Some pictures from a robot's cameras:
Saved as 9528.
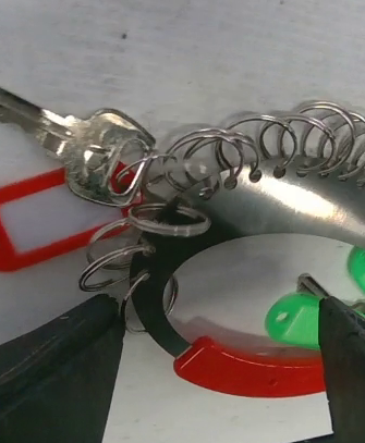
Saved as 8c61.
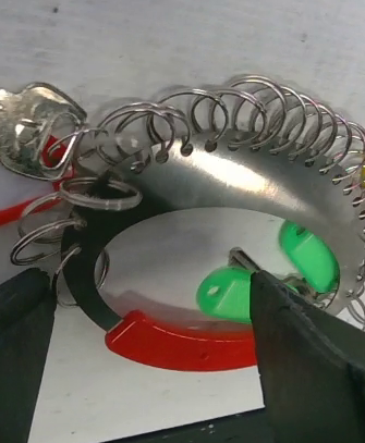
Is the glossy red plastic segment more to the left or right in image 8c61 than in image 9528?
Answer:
Left.
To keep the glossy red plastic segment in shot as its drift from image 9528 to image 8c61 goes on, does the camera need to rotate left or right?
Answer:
Left.
